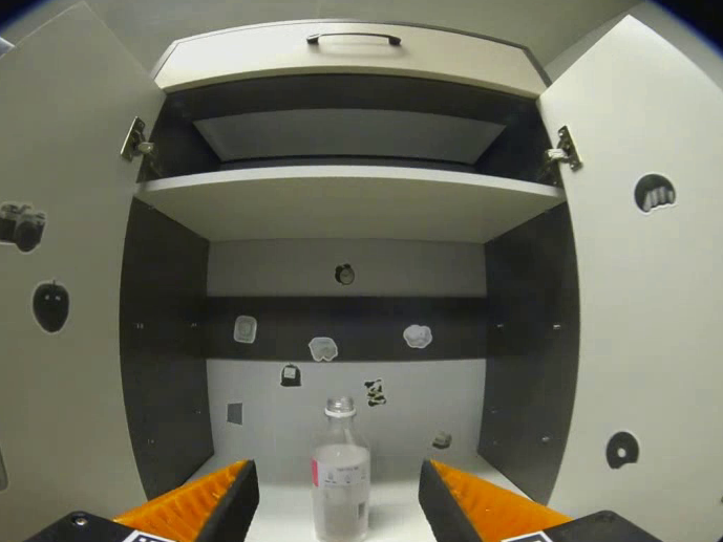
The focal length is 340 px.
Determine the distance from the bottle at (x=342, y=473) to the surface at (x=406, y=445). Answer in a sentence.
The bottle at (x=342, y=473) and the surface at (x=406, y=445) sit about 27.0 centimetres from each other.

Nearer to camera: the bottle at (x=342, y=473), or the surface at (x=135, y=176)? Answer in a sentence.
Between the surface at (x=135, y=176) and the bottle at (x=342, y=473), the nearer to the camera turns out to be the bottle at (x=342, y=473).

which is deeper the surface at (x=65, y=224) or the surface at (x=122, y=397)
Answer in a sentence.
As for the surface at (x=65, y=224) and the surface at (x=122, y=397), the farther away is the surface at (x=122, y=397).

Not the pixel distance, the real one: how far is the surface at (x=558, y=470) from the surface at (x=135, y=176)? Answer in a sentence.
The actual distance between the surface at (x=558, y=470) and the surface at (x=135, y=176) is close to 58.8 centimetres.

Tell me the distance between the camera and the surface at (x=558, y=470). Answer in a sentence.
The camera sees the surface at (x=558, y=470) at a depth of 25.2 centimetres.

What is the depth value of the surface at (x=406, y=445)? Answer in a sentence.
The z-distance from the camera to the surface at (x=406, y=445) is 47.7 centimetres.

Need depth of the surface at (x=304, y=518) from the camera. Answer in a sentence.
Along the camera's viewing axis, the surface at (x=304, y=518) is 29.1 centimetres out.

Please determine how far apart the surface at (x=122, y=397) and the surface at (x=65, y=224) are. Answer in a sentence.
In the real scene, the surface at (x=122, y=397) and the surface at (x=65, y=224) are separated by 20.0 centimetres, point to point.

